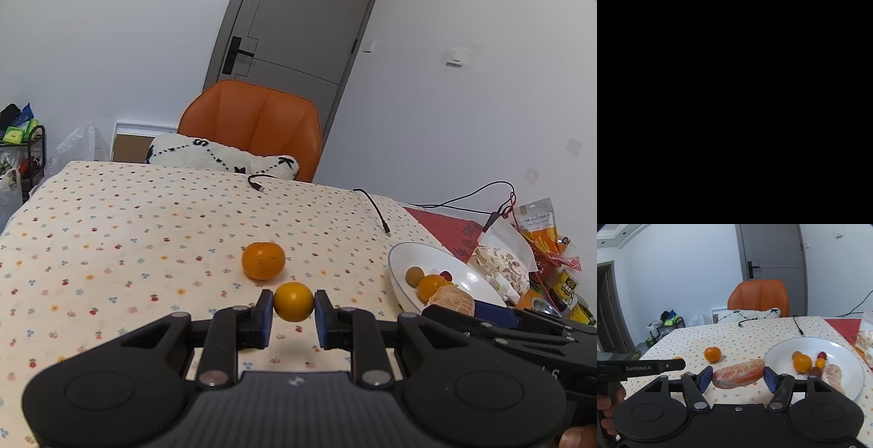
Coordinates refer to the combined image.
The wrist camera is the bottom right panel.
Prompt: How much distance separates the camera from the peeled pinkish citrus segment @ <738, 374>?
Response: 0.123 metres, roughly.

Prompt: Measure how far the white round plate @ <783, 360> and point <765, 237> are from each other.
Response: Just about 1.706 metres.

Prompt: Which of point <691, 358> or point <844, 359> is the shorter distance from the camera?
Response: point <844, 359>

